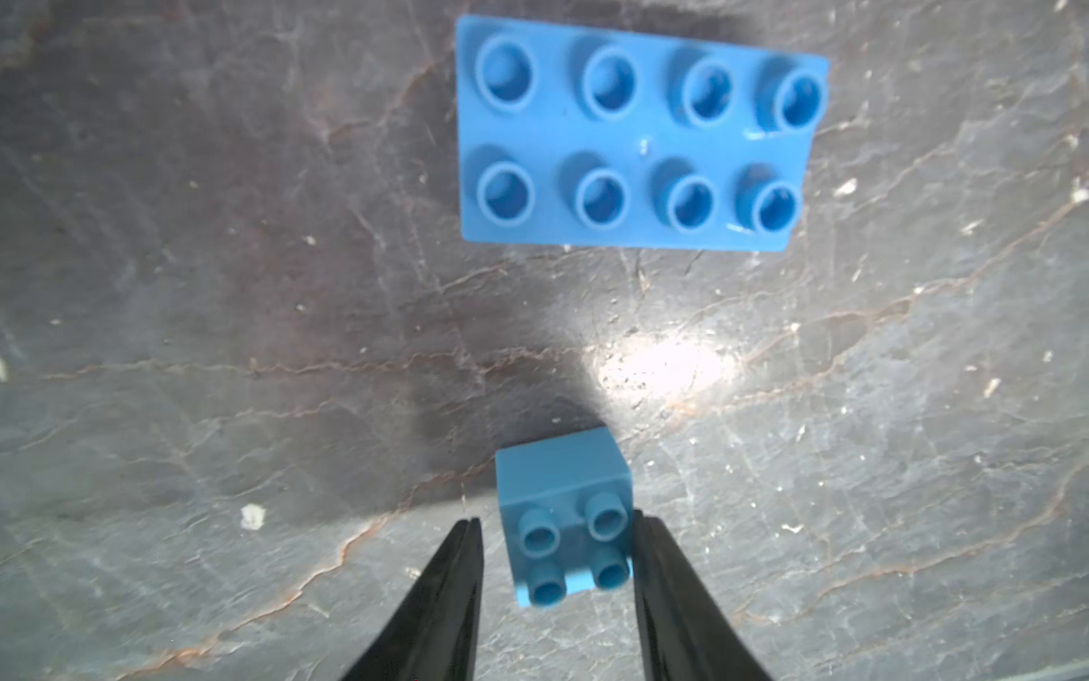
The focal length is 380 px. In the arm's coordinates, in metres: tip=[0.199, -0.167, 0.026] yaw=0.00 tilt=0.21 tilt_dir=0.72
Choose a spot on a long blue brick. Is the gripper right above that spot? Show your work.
Long blue brick: pixel (637, 135)
Where the gripper would land: (550, 547)
Gap right in the picture ~ 0.015 m
Gap up in the picture ~ 0.088 m
Picture right, in the arm's axes = (cos(yaw), sin(yaw)) = (cos(0.00), sin(0.00)) = (1.000, 0.000)
Picture up, in the arm's axes = (-sin(yaw), cos(yaw)) = (0.000, 1.000)
Move = gap right * picture right + gap up * picture up = 0.015 * (1.000, 0.000) + 0.088 * (0.000, 1.000) = (0.015, 0.088) m
New position = tip + move = (0.199, -0.167) + (0.015, 0.088) = (0.214, -0.079) m
Distance to move = sqrt(0.015**2 + 0.088**2) = 0.089 m
Lined up (within 0.02 m)? 0.089 >= 0.02, so no
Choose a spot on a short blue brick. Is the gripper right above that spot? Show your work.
Short blue brick: pixel (566, 518)
Where the gripper would land: (550, 547)
Gap right in the picture ~ 0.003 m
Gap up in the picture ~ 0.012 m
Picture right, in the arm's axes = (cos(yaw), sin(yaw)) = (cos(0.00), sin(0.00)) = (1.000, 0.000)
Picture up, in the arm's axes = (-sin(yaw), cos(yaw)) = (0.000, 1.000)
Move = gap right * picture right + gap up * picture up = 0.003 * (1.000, 0.000) + 0.012 * (0.000, 1.000) = (0.003, 0.012) m
New position = tip + move = (0.199, -0.167) + (0.003, 0.012) = (0.202, -0.155) m
Distance to move = sqrt(0.003**2 + 0.012**2) = 0.012 m
Lined up (within 0.02 m)? 0.012 < 0.02, so yes
